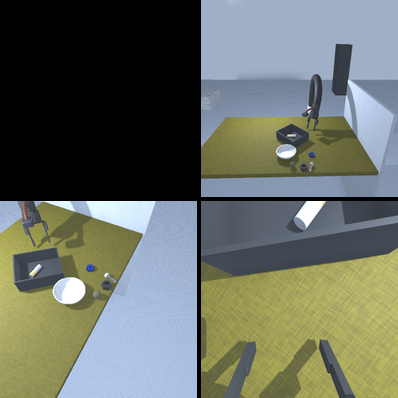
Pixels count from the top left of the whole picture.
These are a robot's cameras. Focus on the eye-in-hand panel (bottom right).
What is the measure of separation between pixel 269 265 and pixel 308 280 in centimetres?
5.1

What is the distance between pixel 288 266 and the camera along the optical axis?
5.70 inches

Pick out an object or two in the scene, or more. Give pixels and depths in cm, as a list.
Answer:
- battery [307,213]: 13.4 cm

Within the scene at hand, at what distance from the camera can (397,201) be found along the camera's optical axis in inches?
4.79

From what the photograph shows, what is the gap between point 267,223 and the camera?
0.15m

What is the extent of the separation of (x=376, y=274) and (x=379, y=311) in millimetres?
43

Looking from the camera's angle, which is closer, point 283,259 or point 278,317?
point 283,259

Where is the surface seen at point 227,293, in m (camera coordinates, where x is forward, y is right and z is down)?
(0.153, -0.098, -0.008)

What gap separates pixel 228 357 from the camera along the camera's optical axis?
148mm

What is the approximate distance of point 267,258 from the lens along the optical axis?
0.11 metres

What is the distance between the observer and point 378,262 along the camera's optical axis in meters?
0.15

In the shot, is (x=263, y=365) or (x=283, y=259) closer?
(x=283, y=259)

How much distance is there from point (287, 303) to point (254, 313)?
4.5 centimetres

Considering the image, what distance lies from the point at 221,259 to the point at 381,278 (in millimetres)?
172

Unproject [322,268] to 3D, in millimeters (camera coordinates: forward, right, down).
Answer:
(151, 28, -38)

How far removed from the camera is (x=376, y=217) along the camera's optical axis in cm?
14.9

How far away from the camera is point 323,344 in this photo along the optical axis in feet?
0.40
